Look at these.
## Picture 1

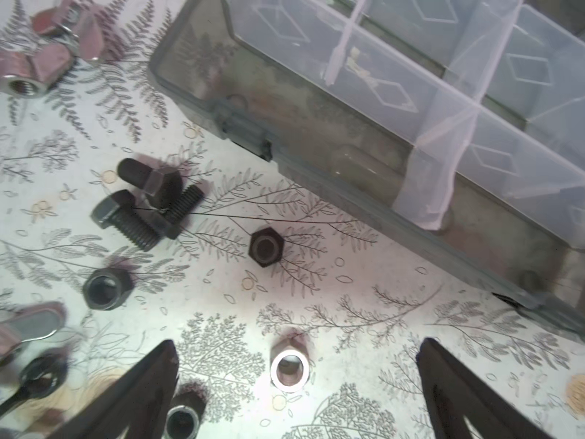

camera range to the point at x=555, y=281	0.178 meters
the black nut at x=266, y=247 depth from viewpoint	0.155 meters
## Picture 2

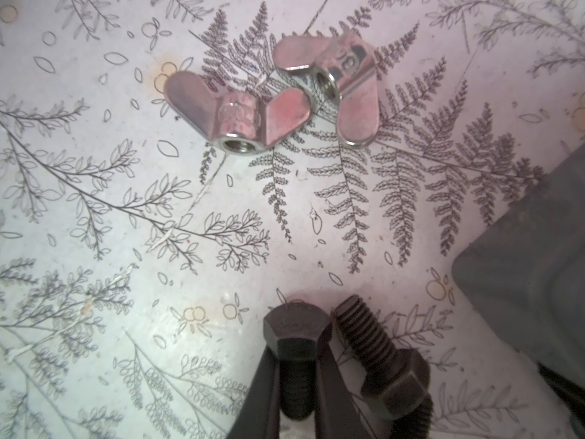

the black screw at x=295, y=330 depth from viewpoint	0.083 meters
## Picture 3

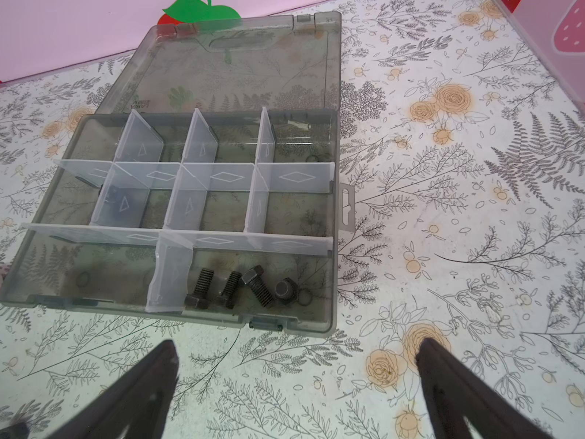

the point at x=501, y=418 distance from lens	0.059 meters
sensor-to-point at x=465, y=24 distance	0.329 meters
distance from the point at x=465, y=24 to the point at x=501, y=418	0.444 meters
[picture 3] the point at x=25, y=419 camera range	0.236 meters
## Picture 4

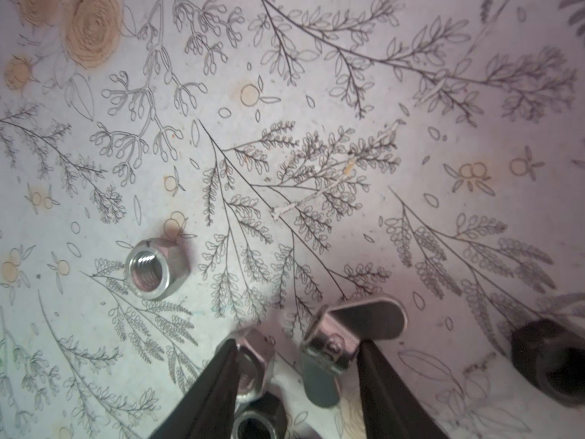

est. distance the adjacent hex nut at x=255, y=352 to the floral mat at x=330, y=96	0.104 meters
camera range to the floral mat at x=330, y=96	0.101 meters
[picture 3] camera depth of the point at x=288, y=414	0.209 meters
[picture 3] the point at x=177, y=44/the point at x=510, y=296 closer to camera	The point at x=510, y=296
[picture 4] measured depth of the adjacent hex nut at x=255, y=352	0.103 meters
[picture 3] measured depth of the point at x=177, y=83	0.360 meters
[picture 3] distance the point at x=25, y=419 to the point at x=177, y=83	0.385 meters
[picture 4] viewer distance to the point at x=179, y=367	0.126 meters
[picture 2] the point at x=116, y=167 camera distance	0.107 meters
